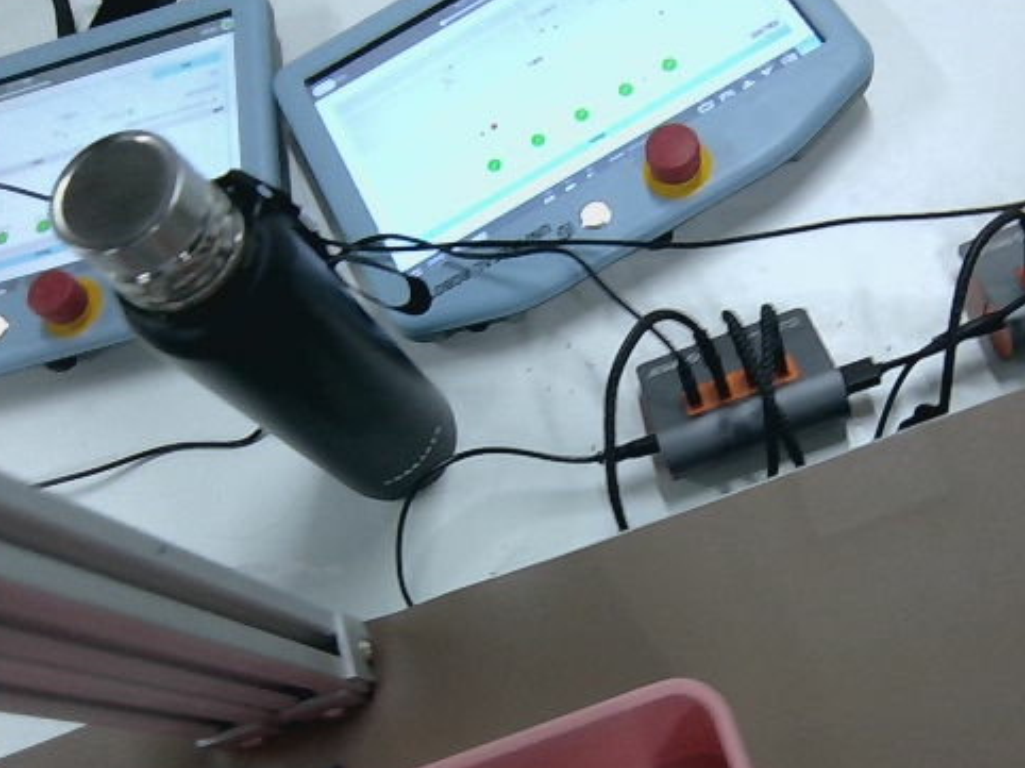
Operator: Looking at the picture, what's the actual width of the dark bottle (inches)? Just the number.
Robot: 2.8
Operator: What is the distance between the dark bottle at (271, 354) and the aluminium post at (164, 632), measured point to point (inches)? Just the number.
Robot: 6.0
